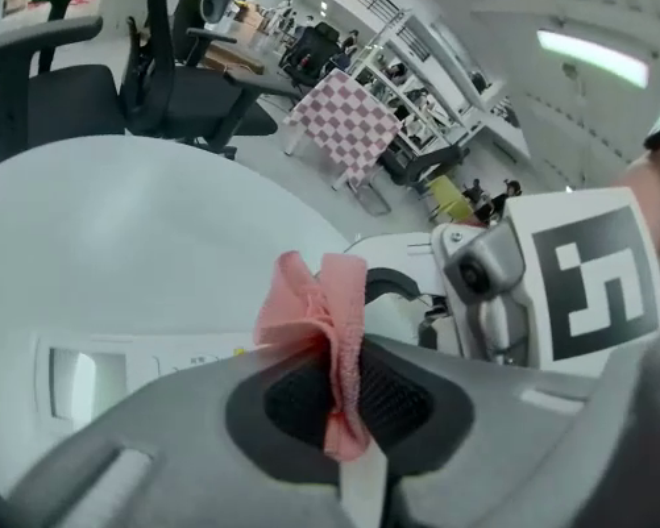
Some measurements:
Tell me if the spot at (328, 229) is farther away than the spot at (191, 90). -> no
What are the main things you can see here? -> A gripper holding a pink cloth, a white round table, black office chairs, a table with a checkered cover, shelves and a black-and-white square marker.
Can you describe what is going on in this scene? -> A gripper is holding a piece of pink cloth over a white round table. Behind it is a bright indoor workspace with black office chairs, a table with a checkered cover and cluttered shelves. A black-and-white square marker is on the right.
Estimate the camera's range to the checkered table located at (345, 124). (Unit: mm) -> 1214 millimetres
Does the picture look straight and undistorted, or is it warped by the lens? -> It is warped by a wide-angle lens, and the room appears tilted.
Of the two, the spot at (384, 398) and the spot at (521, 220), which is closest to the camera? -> the spot at (521, 220)
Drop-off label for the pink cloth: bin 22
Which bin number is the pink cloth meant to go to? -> Bin 22
